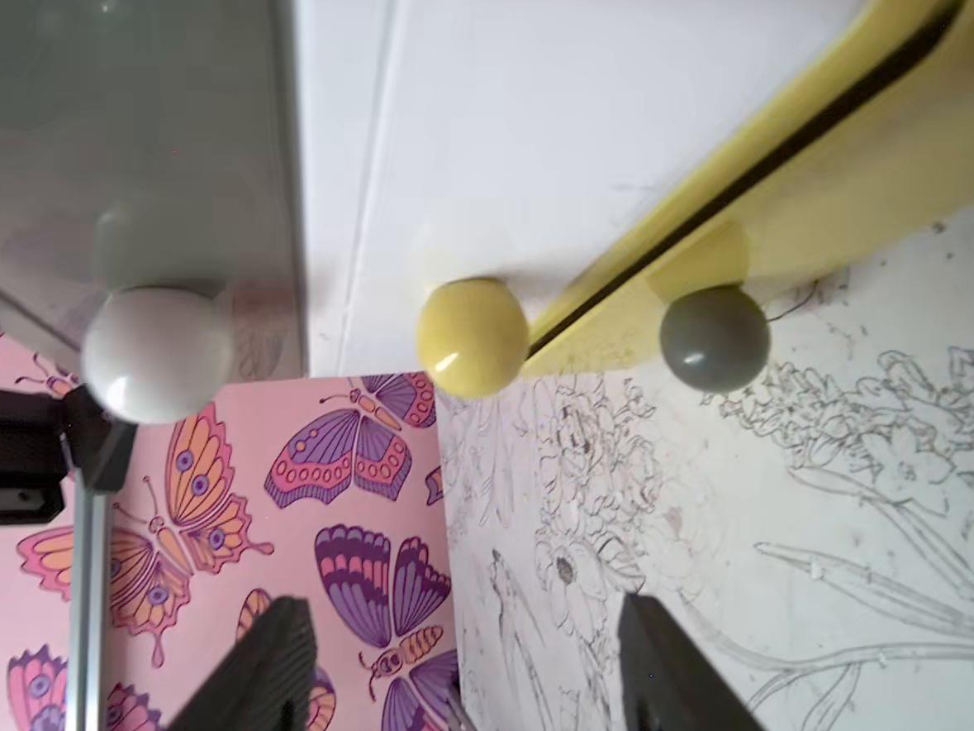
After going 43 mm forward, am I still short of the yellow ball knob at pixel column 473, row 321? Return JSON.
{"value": true}
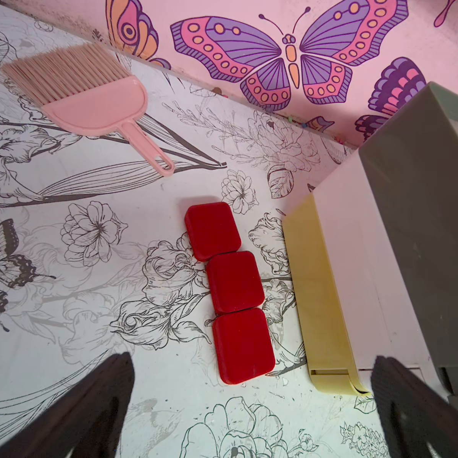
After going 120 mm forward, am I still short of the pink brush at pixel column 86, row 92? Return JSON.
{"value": true}
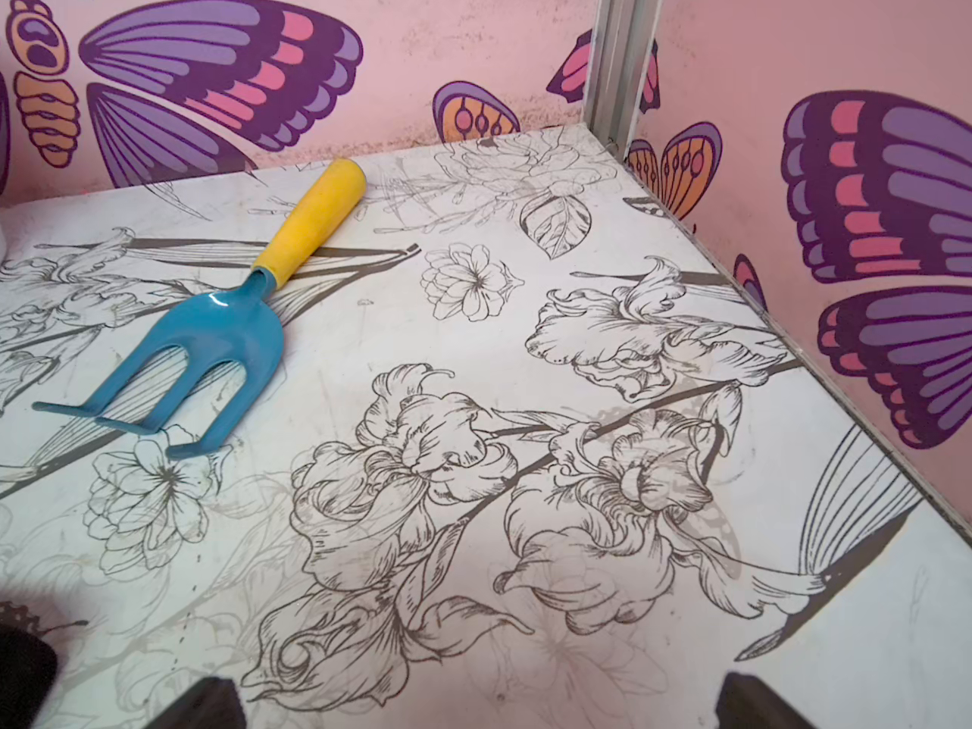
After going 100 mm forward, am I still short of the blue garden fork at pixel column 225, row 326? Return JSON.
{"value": true}
